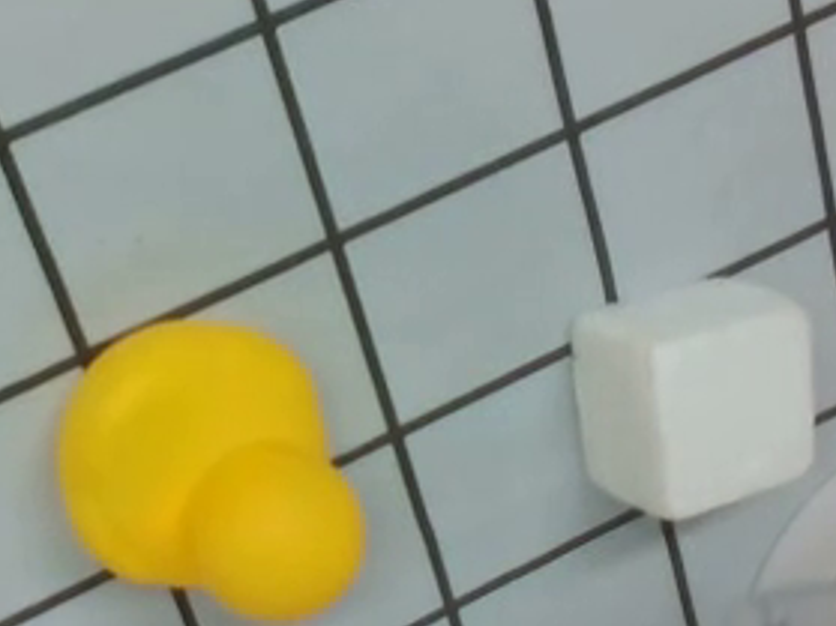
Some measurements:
Tell me how wide the white cube is. I need it in m.
Answer:
0.052
Grasp planning: width of the yellow duck? I need it in m.
Answer:
0.056
